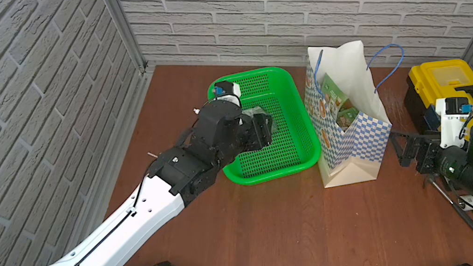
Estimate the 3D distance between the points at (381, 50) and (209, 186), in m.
0.509
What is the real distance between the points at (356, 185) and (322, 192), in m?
0.097
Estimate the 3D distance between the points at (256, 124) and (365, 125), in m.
0.273
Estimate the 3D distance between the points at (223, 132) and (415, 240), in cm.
60.7
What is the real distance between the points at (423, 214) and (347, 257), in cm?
24.0
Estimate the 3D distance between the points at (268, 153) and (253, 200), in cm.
14.0
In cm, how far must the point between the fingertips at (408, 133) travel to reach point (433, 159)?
10.3
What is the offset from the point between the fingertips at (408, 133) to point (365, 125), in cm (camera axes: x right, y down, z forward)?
-7.3, -1.1, 7.6
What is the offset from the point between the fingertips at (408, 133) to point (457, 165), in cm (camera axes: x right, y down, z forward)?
3.4, 3.9, -13.5
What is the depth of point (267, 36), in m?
1.172
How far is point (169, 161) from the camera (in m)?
0.519
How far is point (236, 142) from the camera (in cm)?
62.3
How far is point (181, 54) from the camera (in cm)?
123.2
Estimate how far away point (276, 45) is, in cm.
119.5
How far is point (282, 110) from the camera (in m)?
1.093
